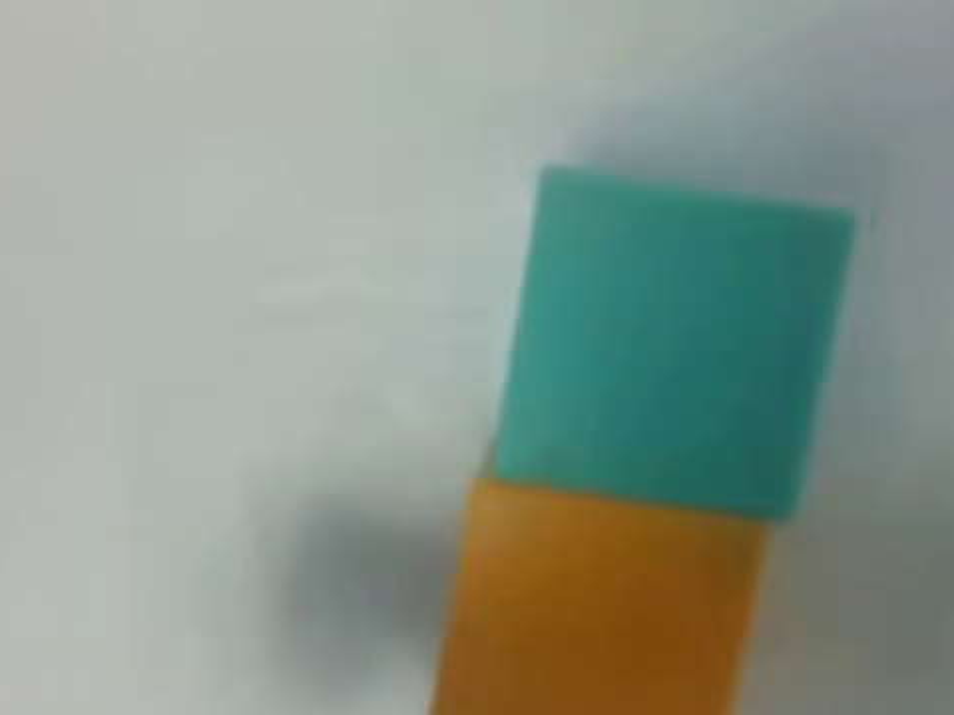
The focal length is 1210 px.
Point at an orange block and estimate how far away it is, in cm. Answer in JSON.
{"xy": [600, 618], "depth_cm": 15.3}
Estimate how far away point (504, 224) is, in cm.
18.8
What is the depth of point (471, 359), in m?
0.190
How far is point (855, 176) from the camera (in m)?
0.182
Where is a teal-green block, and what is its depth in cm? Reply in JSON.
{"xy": [680, 313], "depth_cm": 14.8}
